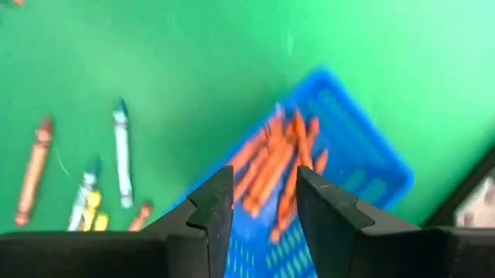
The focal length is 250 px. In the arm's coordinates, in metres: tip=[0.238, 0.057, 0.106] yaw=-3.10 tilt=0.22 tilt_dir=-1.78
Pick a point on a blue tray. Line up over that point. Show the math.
Blue tray: pixel (339, 161)
Spot straight below the gripper: (252, 141)
Error right in the picture ~ 0.080 m
Error up in the picture ~ -0.020 m
Picture right, in the arm's axes = (cos(yaw), sin(yaw)) = (cos(-3.10), sin(-3.10)) = (-0.999, -0.042)
Picture up, in the arm's axes = (-sin(yaw), cos(yaw)) = (0.042, -0.999)
Move = error right * picture right + error up * picture up = 0.080 * (-0.999, -0.042) + (-0.020) * (0.042, -0.999) = (-0.081, 0.017) m
New position = tip + move = (0.238, 0.057) + (-0.081, 0.017) = (0.157, 0.074) m
Length of the move = sqrt((-0.081)**2 + 0.017**2) = 0.083 m
Lined up before moving (within 0.02 m)? 0.083 >= 0.02, so no
